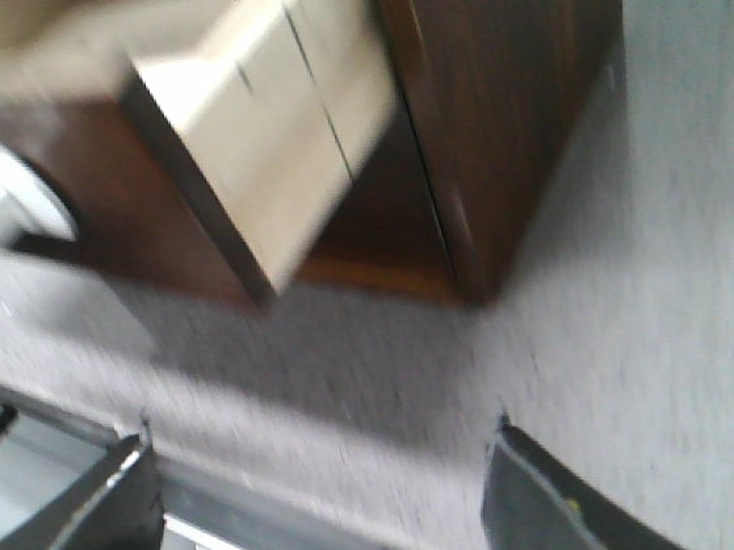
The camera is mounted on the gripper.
How should I move — left/right, up/down — so the gripper aims at the drawer at [201, 131]? Round it.
0.03 m to the left and 0.05 m up

Suppose you drive the end effector forward by 0.1 m. Would you still come up short of the drawer at [201, 131]? True or false?
false

